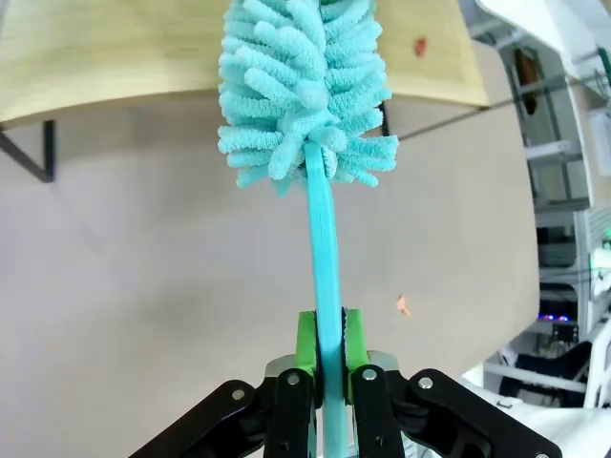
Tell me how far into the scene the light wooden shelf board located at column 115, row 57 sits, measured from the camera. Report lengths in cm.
That's 14.8 centimetres.
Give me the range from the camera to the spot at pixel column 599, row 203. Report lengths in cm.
About 124.2 centimetres.
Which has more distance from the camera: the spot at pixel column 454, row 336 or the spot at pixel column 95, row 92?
That would be the spot at pixel column 454, row 336.
